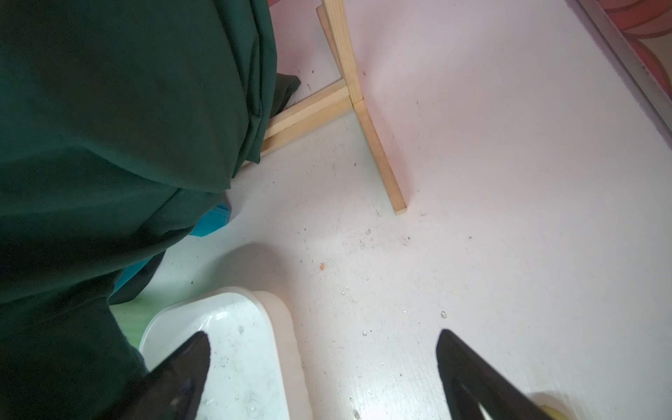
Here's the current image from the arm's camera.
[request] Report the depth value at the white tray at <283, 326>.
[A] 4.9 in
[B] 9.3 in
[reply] [B] 9.3 in
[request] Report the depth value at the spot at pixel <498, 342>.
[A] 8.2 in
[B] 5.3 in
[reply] [A] 8.2 in
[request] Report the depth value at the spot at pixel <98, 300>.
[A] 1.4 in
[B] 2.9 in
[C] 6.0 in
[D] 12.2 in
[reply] [C] 6.0 in
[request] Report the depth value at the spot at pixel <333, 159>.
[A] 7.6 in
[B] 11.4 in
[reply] [B] 11.4 in
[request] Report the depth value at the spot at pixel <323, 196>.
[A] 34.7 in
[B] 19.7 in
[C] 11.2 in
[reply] [C] 11.2 in
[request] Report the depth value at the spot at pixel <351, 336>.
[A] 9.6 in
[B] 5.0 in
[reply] [A] 9.6 in
